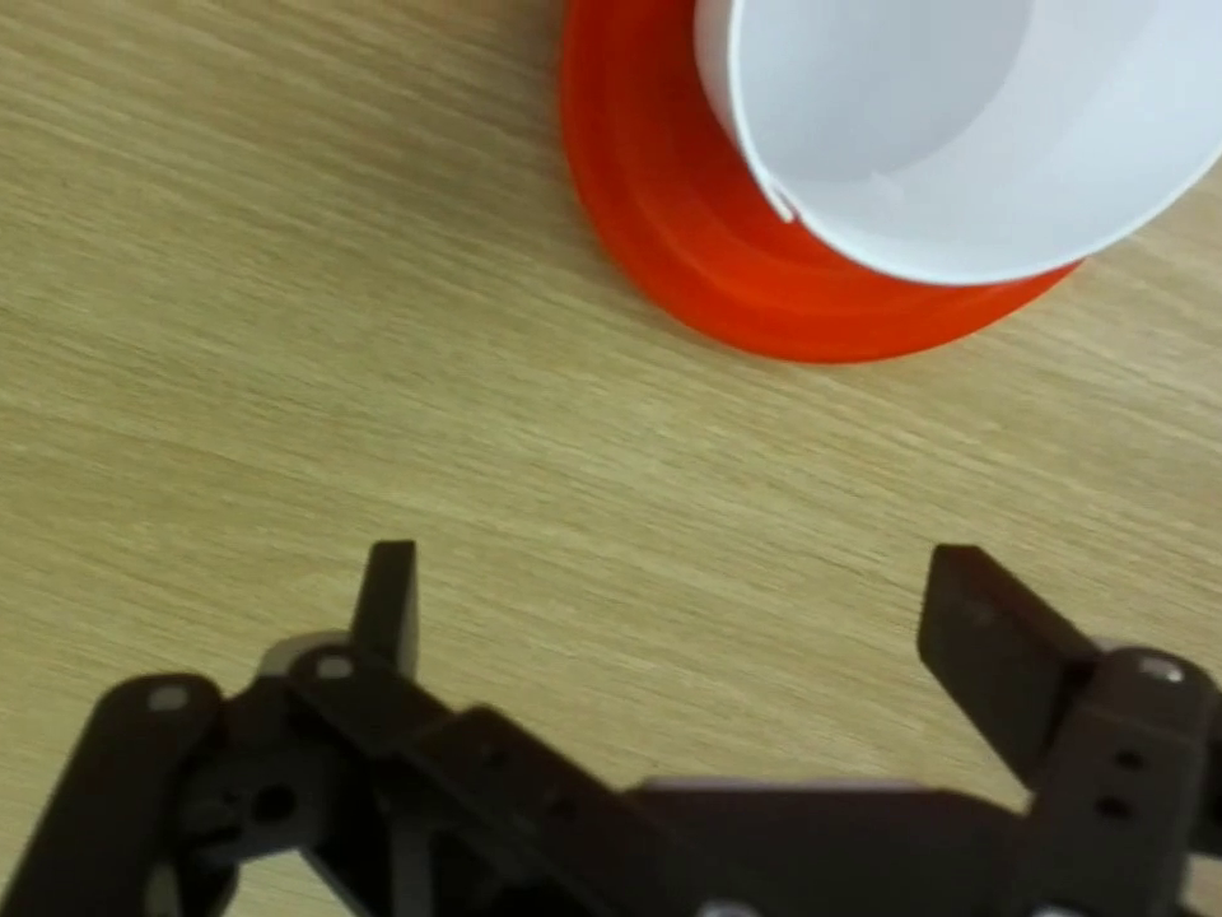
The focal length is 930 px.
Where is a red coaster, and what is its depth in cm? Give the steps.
Position in the image: (732, 265)
Endpoints: (561, 72), (945, 342)
Size in the image = sqrt((945 - 561)^2 + (342 - 72)^2) = 469 px
True size: about 11.2 cm
Depth = focal length * true size / size in the image = 930 * 11.2 / 469 = 22.2 cm
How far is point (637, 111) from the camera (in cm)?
20.9
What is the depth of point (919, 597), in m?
0.27
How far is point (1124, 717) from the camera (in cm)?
9.9
